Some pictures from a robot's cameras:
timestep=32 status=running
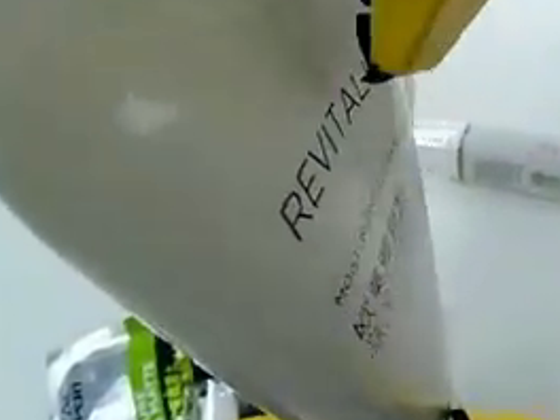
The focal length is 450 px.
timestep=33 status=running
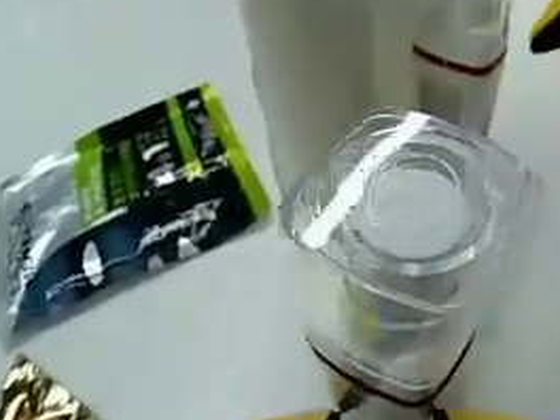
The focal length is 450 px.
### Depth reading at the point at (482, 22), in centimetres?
11.8

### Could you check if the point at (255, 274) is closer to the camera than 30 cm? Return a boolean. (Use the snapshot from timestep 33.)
True

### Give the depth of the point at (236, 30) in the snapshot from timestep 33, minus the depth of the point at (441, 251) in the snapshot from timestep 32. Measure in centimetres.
10.4

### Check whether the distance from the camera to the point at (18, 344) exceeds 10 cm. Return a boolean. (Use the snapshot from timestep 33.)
True

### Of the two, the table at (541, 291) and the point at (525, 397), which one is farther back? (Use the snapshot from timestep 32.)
table at (541, 291)

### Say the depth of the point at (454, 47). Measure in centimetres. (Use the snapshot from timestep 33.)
12.7

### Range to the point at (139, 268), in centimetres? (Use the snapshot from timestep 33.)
20.2

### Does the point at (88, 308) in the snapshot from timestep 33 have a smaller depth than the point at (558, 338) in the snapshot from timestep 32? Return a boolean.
False

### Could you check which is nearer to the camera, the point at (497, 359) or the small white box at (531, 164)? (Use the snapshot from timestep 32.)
point at (497, 359)

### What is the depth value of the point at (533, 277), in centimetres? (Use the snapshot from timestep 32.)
19.2

